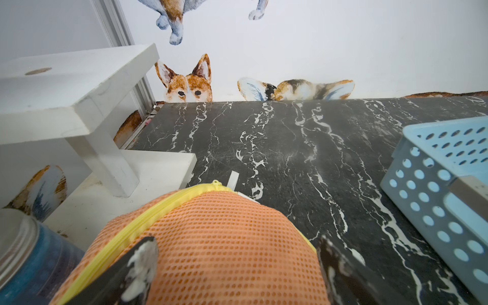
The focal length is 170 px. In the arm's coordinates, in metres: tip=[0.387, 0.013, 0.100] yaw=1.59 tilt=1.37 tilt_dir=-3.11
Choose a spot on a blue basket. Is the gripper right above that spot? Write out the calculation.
Blue basket: at (438, 170)
Spot straight below the gripper: (243, 295)
Offset right in the image ≈ 0.175 m
Offset up in the image ≈ 0.063 m
Image right, in the arm's axes = (cos(yaw), sin(yaw)) = (cos(1.59), sin(1.59)) = (-0.019, 1.000)
Image up, in the arm's axes = (-sin(yaw), cos(yaw)) = (-1.000, -0.019)
Move = offset right × image right + offset up × image up = 0.175 × (-0.019, 1.000) + 0.063 × (-1.000, -0.019) = (-0.066, 0.174) m
New position = tip + move = (0.387, 0.013) + (-0.066, 0.174) = (0.321, 0.187) m
Distance to move = √((-0.066)² + 0.174²) = 0.186 m
Lined up (within 0.02 m)? 0.186 ≥ 0.02, so no
